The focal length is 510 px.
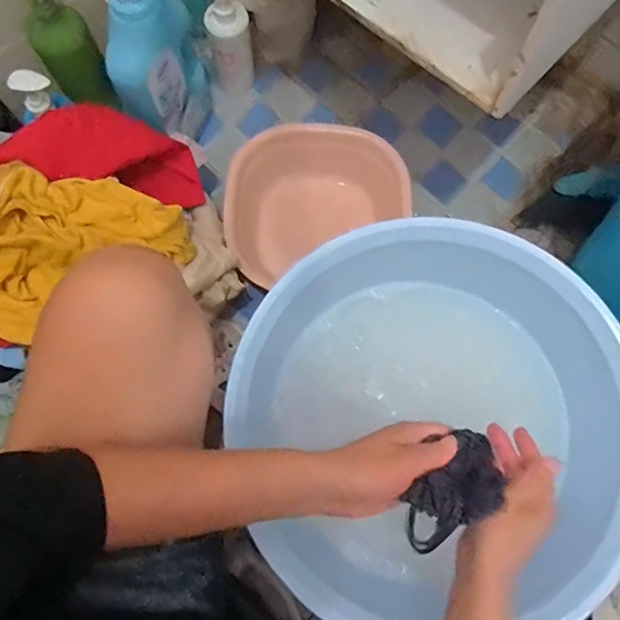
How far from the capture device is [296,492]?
369mm

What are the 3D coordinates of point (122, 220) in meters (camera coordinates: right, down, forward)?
(-0.221, -0.105, 0.599)

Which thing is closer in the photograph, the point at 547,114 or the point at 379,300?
the point at 379,300

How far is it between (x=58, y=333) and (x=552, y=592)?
47.4cm

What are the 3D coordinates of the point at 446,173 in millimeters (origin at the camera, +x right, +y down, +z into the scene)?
(245, -245, 913)

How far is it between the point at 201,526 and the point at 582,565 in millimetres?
345

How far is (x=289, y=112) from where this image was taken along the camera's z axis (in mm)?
1001

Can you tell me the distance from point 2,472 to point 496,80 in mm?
582

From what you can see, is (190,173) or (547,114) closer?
(190,173)

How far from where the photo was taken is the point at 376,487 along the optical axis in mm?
367

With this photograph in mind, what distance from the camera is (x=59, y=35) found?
69.7 cm

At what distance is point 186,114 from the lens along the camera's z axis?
0.87 meters

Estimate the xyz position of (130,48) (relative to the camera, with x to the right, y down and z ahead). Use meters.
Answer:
(-0.242, -0.352, 0.683)

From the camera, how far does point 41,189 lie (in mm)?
587

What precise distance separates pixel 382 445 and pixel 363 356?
21.8 centimetres

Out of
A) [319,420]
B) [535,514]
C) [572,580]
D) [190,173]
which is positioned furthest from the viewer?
[190,173]

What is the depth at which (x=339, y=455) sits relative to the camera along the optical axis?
14.92 inches

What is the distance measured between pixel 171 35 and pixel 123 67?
0.08 metres

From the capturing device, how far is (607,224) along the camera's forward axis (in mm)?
724

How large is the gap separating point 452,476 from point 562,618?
179 mm

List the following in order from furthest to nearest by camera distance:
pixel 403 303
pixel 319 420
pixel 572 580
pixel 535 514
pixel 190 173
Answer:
pixel 190 173, pixel 403 303, pixel 319 420, pixel 572 580, pixel 535 514

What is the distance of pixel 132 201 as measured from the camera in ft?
1.99

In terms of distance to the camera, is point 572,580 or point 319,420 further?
point 319,420
